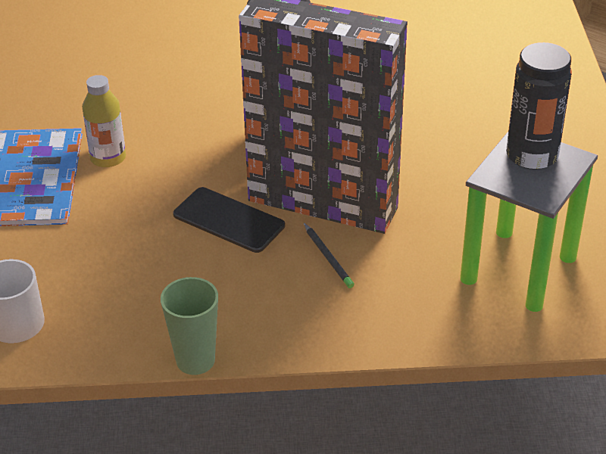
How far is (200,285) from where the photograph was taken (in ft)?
5.021

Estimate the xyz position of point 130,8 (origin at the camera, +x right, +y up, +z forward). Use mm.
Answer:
(-292, 370, 2177)

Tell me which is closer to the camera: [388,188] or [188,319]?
[188,319]

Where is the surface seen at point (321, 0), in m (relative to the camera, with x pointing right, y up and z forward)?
(0.032, 0.387, 2.190)

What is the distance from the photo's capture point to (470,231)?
161.0cm

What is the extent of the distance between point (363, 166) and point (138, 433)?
107.1 centimetres

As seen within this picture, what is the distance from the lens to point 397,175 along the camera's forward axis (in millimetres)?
1733

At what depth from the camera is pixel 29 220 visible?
176.3 centimetres

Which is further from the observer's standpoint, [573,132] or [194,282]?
[573,132]

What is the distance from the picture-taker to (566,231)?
1667 millimetres

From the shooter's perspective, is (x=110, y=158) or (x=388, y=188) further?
(x=110, y=158)

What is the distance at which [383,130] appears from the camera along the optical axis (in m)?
1.630

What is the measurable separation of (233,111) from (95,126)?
0.787 ft

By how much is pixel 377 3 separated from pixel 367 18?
0.608m

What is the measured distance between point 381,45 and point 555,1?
2.410ft

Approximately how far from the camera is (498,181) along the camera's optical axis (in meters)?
1.562

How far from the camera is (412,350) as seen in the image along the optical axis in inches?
62.41
